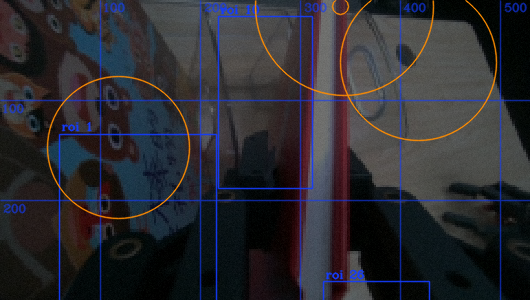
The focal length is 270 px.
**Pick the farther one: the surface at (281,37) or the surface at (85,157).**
the surface at (281,37)

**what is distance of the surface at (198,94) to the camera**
~0.315 meters

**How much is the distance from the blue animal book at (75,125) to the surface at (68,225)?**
~0.035 meters

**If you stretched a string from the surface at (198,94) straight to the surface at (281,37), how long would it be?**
~0.114 meters

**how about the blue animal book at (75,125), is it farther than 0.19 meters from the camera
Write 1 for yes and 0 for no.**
0

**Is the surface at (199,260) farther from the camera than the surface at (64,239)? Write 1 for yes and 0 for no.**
0

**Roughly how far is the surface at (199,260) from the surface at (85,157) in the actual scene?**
~0.070 meters

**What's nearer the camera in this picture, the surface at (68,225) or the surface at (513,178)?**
the surface at (68,225)

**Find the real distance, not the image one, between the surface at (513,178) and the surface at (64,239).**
~0.705 meters

